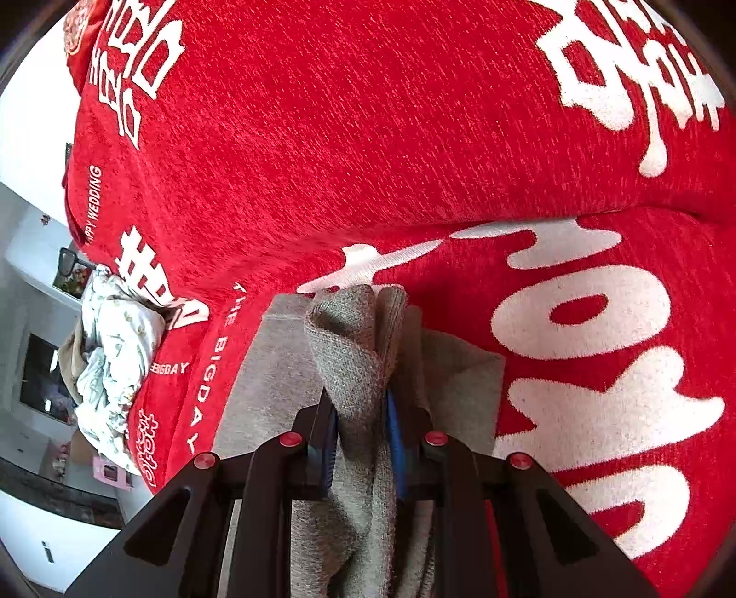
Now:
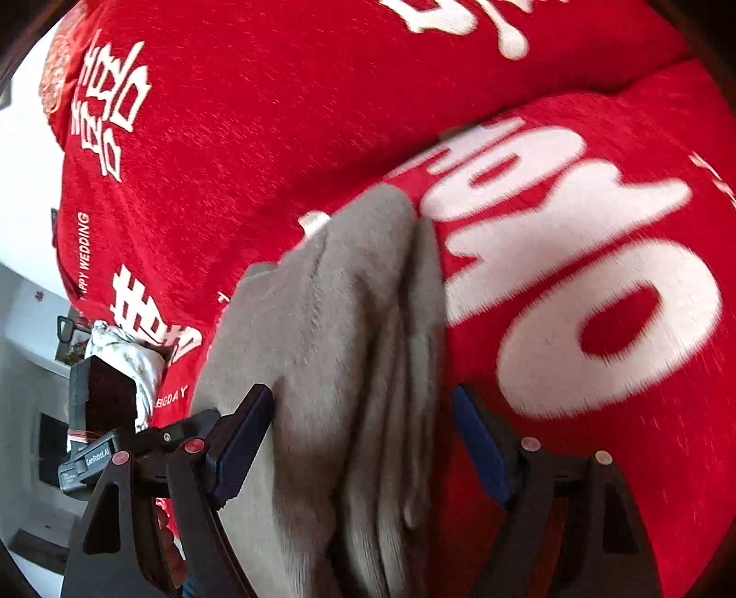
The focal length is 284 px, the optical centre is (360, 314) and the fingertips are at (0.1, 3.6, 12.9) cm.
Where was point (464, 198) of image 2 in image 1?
[542, 331]
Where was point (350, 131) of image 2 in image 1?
[440, 196]
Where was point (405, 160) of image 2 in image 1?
[479, 225]
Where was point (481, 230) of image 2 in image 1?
[548, 388]
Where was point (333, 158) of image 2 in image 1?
[408, 217]
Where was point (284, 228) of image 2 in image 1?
[326, 252]
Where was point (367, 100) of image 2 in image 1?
[475, 168]
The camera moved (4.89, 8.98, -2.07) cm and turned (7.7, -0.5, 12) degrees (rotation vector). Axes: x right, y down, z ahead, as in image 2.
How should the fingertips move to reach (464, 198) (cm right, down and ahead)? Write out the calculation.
Match in image 1: (542, 331)
Lens distortion: too large to triangulate
Estimated depth ≈ 17.4 cm
Right of the camera ≈ 7.1 cm
Down from the camera ≈ -8.0 cm
Offset = (right, down, depth) - fingertips = (7.1, -8.0, 17.4) - (0.1, 3.6, 12.9) = (7.0, -11.6, 4.5) cm
Between the fingers? no
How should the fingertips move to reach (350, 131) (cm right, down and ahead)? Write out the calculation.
Match in image 1: (440, 196)
Lens distortion: too large to triangulate
Estimated depth ≈ 20.6 cm
Right of the camera ≈ -0.9 cm
Down from the camera ≈ -15.7 cm
Offset = (right, down, depth) - fingertips = (-0.9, -15.7, 20.6) - (0.1, 3.6, 12.9) = (-1.0, -19.3, 7.7) cm
Between the fingers? no
